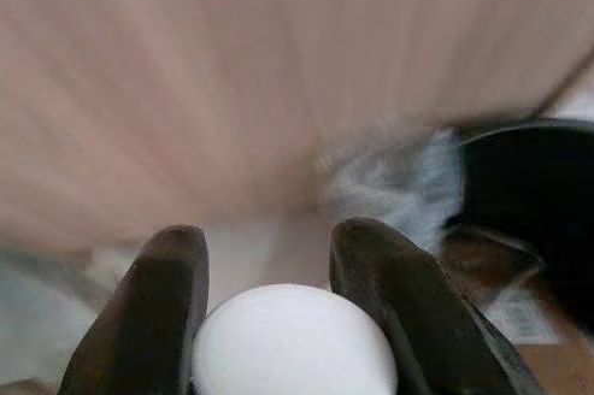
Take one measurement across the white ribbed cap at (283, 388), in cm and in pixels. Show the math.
True size ≈ 2.6 cm
Opposite edges: (194, 388), (397, 388)
Apparent size = 397 - 194 = 203 px
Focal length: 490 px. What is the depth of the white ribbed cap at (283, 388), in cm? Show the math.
Distance from the camera = focal length * true size / apparent size = 490 * 2.6 / 203 = 6.3 cm
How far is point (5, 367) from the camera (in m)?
0.847
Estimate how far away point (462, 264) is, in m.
0.493
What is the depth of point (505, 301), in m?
0.456
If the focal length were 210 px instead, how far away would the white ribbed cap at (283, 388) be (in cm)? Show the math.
Distance from the camera = focal length * true size / apparent size = 210 * 2.6 / 203 = 2.7 cm
